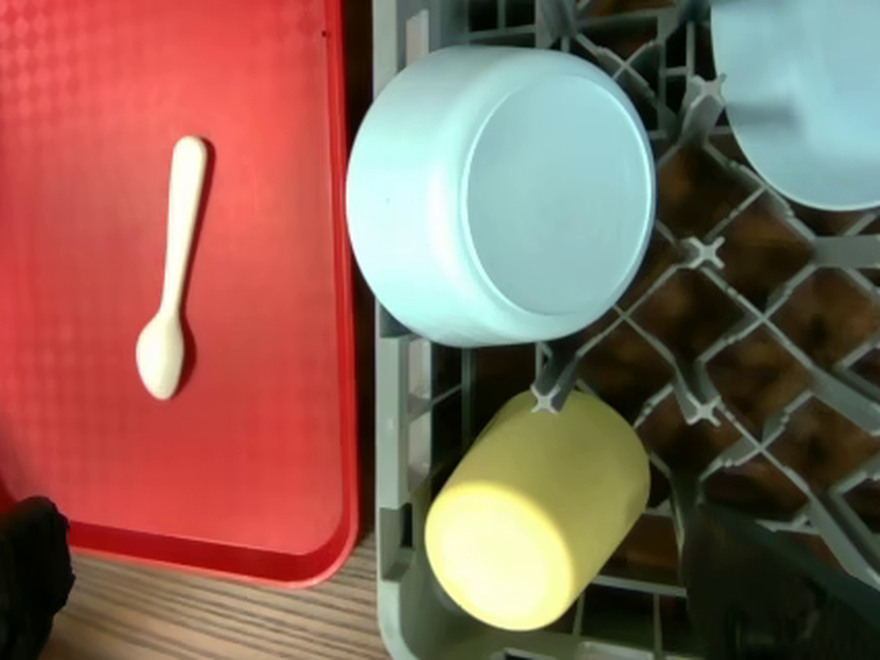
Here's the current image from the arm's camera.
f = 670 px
Prompt: right or left: where does the smooth yellow cup at column 536, row 508 have to go to get to the red tray at column 143, row 29?
Response: left

Prompt: Against the red tray at column 143, row 29, is the smooth yellow cup at column 536, row 508 down or up in the picture?
Response: down

Prompt: The smooth yellow cup at column 536, row 508 is the goal; which way does the red tray at column 143, row 29 move relative to the camera: farther or closer?
Response: closer

